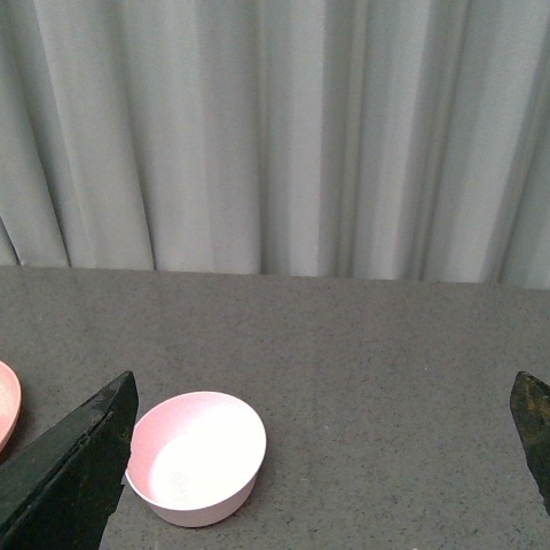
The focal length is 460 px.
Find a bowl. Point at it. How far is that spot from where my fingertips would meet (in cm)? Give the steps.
Where the fingertips would meet: pixel (313, 383), depth: about 10.0 cm
Bowl: pixel (199, 446), depth: about 44.1 cm
Ahead = object depth - fingertip depth = 44.1 - 10.0 = 34.1 cm
Right of the fingertips: about -8.3 cm
Down from the fingertips: about 13.8 cm
Total distance = sqrt(ahead^2 + right^2 + down^2) = sqrt(34.1^2 + (-8.3)^2 + 13.8^2) = 37.7 cm
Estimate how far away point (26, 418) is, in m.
0.476
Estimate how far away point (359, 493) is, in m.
0.398
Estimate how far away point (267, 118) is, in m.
0.640
